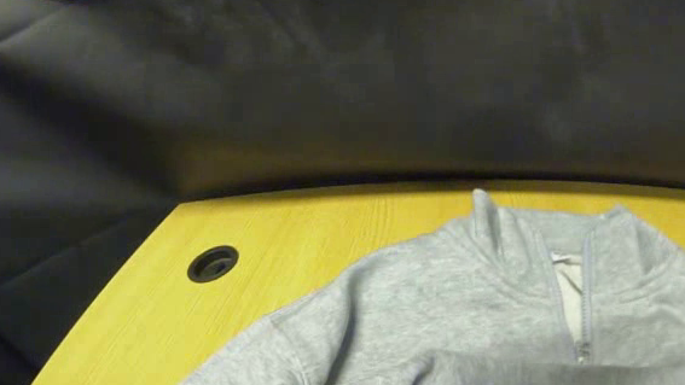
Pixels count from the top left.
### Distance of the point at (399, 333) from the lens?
23.4 centimeters.

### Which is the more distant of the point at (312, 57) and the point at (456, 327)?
I think the point at (312, 57).

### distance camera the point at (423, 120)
It's roughly 34.8 centimeters from the lens.

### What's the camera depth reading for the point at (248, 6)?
Roughly 28.9 centimeters.

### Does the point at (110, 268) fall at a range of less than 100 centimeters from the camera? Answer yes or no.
Yes.

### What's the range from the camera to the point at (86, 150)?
The point at (86, 150) sits about 36.7 centimeters away.

